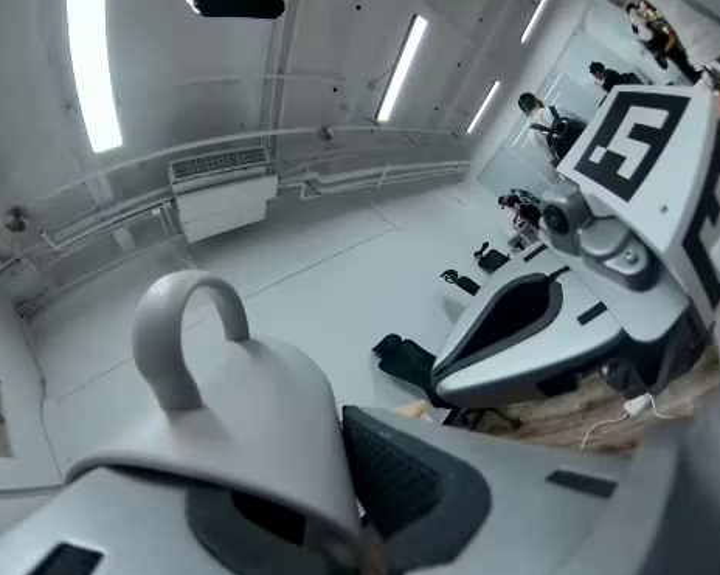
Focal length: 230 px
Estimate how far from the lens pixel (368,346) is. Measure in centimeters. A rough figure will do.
209 cm.
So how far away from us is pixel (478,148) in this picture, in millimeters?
4865 mm.
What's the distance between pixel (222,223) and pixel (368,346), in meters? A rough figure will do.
1.77 m.
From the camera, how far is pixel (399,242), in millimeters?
3087 mm.
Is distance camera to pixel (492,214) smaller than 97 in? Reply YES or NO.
NO.
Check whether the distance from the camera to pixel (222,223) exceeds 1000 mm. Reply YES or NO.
YES.
